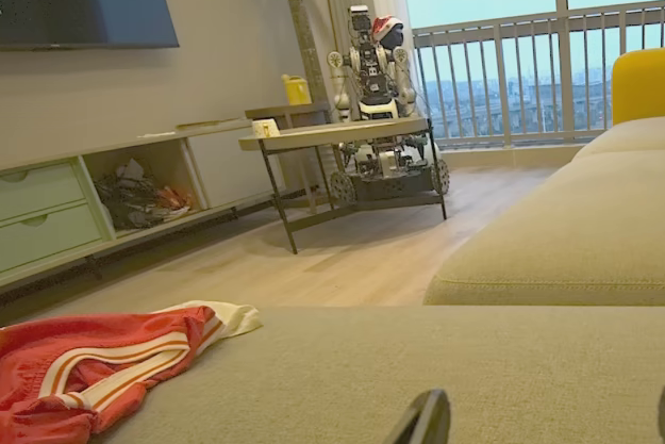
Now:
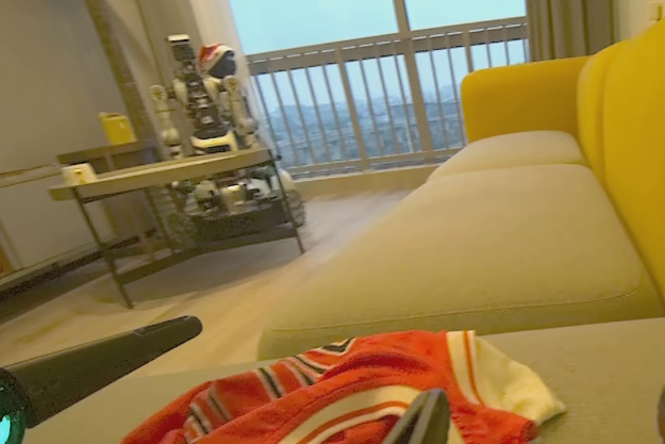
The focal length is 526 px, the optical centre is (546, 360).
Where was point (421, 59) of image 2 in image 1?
[575, 38]
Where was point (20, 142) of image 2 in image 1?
[217, 96]
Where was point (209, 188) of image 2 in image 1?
[367, 152]
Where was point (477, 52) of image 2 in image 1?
[631, 34]
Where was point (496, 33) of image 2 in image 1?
[653, 14]
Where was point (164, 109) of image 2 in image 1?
[339, 75]
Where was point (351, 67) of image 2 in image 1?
[507, 44]
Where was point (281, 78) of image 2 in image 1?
[441, 52]
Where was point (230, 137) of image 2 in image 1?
[392, 105]
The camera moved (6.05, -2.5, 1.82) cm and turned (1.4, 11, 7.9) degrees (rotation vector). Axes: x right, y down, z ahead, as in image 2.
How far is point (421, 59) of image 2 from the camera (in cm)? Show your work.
Same point in image 1: (575, 38)
Lens distortion: small
Without the rotation = (575, 38) rotated by (-1.4, -11, -7.9) degrees = (430, 57)
Parallax in x = 430 − 421 = 9 px, too small to triangulate
Depth ≈ 369.0 cm
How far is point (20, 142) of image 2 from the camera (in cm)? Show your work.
Same point in image 1: (217, 96)
Lens distortion: too large to triangulate
Depth ≈ 241.5 cm
